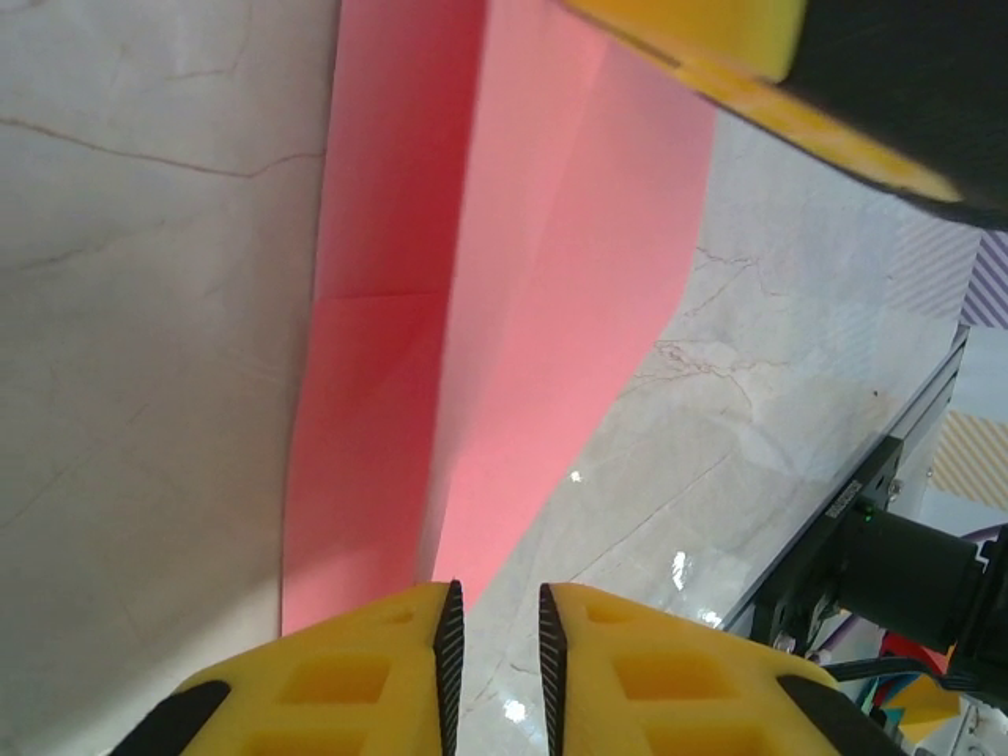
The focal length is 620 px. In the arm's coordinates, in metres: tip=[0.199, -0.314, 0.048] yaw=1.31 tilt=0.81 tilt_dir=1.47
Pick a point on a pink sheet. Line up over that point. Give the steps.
Pink sheet: at (509, 229)
Where the gripper would land: (387, 541)
Offset right in the picture ≈ 0.031 m
Offset up in the picture ≈ 0.053 m
Picture right, in the arm's axes = (cos(yaw), sin(yaw)) = (cos(1.31), sin(1.31)) = (0.258, 0.966)
Picture up, in the arm's axes = (-sin(yaw), cos(yaw)) = (-0.966, 0.258)
Move = offset right * picture right + offset up * picture up = 0.031 * (0.258, 0.966) + 0.053 * (-0.966, 0.258) = (-0.043, 0.044) m
Target = tip + move = (0.199, -0.314) + (-0.043, 0.044) = (0.156, -0.270) m
Distance to move = sqrt((-0.043)^2 + 0.044^2) = 0.062 m
Already lined up (within 0.02 m)? 0.062 >= 0.02, so no
